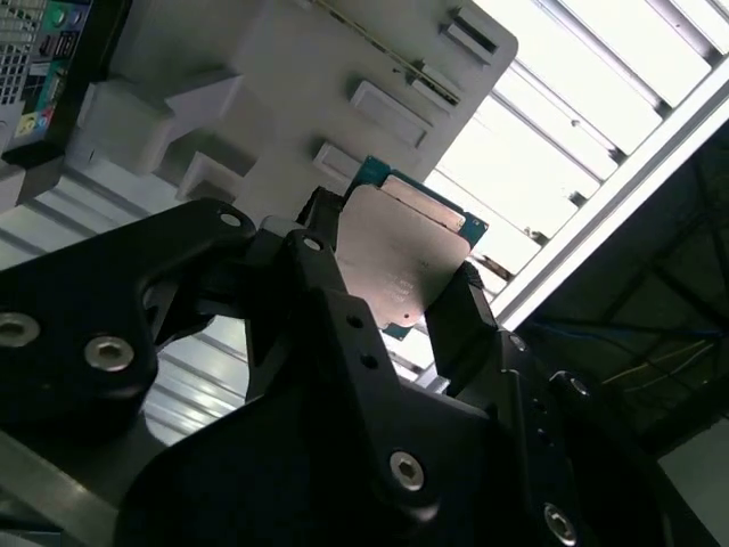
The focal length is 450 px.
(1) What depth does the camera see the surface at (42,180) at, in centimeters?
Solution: 29.7cm or so.
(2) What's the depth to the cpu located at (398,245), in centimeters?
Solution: Around 14.5cm.
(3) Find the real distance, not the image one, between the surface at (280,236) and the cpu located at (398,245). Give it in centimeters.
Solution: That's roughly 4.1cm.
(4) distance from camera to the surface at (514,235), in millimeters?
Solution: Its depth is about 352mm.
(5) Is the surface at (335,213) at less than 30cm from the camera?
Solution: yes
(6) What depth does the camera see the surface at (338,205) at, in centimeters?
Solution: The depth is 14.2cm.
